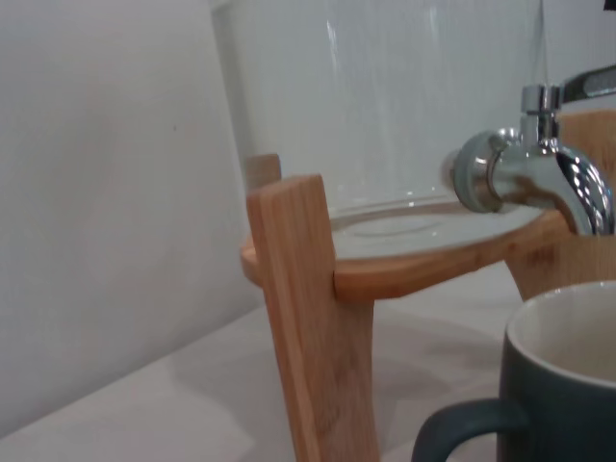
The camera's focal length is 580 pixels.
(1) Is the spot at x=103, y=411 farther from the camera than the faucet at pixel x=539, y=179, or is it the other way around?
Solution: The spot at x=103, y=411 lies farther out.
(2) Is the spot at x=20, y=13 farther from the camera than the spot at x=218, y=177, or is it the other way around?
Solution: The spot at x=218, y=177 lies farther out.
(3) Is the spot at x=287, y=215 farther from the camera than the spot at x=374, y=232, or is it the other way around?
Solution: The spot at x=374, y=232 lies farther out.
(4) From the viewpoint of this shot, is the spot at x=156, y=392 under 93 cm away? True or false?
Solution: true
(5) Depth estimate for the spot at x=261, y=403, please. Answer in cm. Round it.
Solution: Roughly 34 cm from the viewpoint.
